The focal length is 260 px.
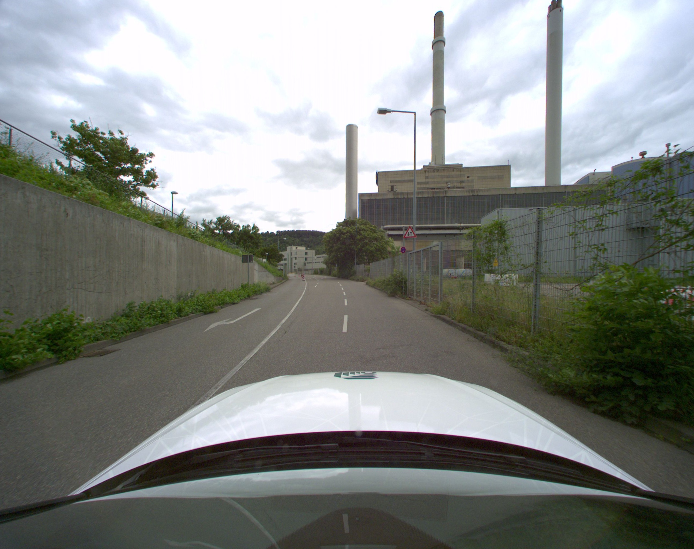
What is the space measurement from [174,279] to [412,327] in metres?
10.1

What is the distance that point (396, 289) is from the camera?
16.9m

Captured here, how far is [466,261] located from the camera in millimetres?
7950

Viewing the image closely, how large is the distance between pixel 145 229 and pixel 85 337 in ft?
17.4

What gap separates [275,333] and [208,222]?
96.1 feet

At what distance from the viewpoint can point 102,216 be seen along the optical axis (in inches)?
295

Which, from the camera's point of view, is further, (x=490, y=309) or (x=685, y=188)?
(x=490, y=309)

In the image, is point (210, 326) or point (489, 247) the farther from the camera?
point (210, 326)

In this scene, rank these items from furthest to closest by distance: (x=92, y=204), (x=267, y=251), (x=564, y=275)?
(x=267, y=251) → (x=92, y=204) → (x=564, y=275)

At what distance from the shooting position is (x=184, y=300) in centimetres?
1132

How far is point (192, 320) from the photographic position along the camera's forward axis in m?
9.19

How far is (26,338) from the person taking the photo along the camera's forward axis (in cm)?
431

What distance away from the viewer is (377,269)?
89.3ft

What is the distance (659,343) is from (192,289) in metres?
14.9

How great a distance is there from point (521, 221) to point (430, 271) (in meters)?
6.00

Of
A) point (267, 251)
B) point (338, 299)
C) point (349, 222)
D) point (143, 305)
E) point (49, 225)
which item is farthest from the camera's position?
point (267, 251)

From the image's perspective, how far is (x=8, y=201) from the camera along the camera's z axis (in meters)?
5.27

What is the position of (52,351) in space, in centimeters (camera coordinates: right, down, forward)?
(-542, 141, 471)

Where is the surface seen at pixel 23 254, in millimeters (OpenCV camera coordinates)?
(-6978, -378, 5520)

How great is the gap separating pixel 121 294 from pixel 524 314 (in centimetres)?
1116

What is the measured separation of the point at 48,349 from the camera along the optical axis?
482cm

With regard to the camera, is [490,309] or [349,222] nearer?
[490,309]

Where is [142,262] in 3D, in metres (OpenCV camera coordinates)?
(-7.32, -0.35, 9.09)
